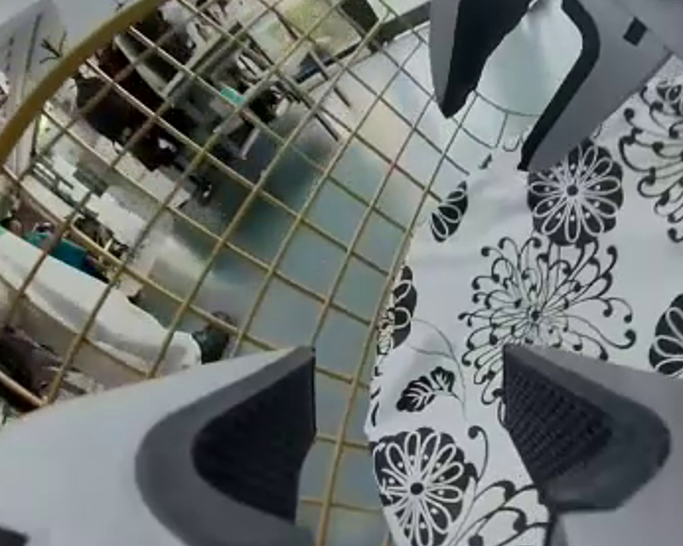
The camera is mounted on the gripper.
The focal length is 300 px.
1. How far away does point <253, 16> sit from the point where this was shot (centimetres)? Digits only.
99.2
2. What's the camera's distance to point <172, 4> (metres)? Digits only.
1.371
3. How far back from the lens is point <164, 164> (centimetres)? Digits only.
200.7
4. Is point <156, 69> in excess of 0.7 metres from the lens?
Yes
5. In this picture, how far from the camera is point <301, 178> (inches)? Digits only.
59.7
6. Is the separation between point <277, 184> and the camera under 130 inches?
Yes
